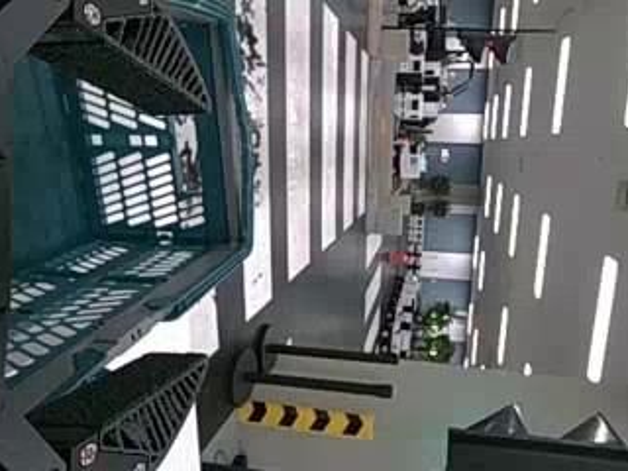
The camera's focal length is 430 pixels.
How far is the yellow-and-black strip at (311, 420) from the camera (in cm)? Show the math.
Real size ≈ 78.9 cm
Endpoints: (240, 411), (374, 428)
Size in the image = sqrt((374 - 240)^2 + (428 - 411)^2) = 135 px
Distance = focal length * real size / size in the image = 430 * 78.9 / 135 = 251.3 cm
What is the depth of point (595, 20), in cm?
463.9
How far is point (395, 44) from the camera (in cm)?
609.8
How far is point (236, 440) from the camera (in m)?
2.460
